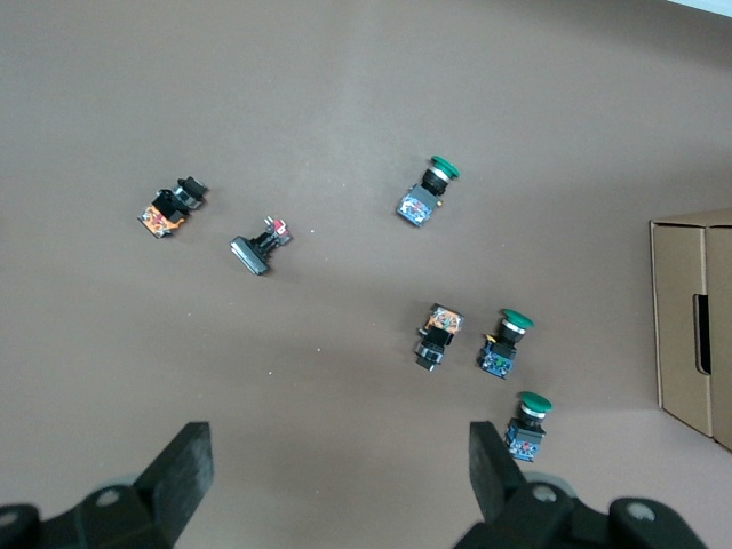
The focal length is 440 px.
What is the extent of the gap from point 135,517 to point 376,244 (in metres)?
0.453

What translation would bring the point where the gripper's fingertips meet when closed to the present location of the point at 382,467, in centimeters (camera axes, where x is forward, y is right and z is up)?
(40.8, 2.9, -18.8)

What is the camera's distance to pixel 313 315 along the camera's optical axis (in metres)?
0.544

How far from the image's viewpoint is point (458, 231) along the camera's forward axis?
1.751 ft

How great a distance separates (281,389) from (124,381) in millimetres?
198

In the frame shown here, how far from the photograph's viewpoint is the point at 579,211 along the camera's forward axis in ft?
1.749

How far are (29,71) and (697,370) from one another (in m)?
0.828

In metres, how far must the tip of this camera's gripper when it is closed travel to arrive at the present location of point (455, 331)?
0.378

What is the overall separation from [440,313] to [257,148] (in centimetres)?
29.0

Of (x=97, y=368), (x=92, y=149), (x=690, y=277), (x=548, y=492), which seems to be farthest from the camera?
(x=97, y=368)

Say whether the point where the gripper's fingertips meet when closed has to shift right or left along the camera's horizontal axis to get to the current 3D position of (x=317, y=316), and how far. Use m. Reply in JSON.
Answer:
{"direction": "left", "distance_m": 0.052}

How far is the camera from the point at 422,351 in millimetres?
532

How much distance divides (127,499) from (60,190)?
541 millimetres

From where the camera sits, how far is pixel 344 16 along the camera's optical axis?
0.500 metres

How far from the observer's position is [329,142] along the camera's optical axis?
0.518 meters

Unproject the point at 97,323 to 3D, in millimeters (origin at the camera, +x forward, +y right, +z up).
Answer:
(541, -334, -58)

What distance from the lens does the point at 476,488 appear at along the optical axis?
0.141m

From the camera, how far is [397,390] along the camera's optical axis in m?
0.558

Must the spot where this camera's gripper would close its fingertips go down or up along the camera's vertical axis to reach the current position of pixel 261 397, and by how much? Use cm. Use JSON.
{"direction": "down", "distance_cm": 9.3}

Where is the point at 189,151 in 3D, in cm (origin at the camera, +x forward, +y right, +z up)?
(51.6, -21.0, 14.6)

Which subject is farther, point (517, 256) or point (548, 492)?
point (517, 256)

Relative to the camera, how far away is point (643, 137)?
52.3 centimetres

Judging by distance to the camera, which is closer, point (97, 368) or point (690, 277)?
point (690, 277)

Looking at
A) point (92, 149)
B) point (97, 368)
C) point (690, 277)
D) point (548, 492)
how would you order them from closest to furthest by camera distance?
point (548, 492), point (690, 277), point (92, 149), point (97, 368)

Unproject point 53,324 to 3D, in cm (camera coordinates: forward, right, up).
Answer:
(54.0, -38.9, -5.9)

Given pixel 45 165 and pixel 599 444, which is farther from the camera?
pixel 599 444

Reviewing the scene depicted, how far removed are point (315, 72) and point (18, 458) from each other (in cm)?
60.8
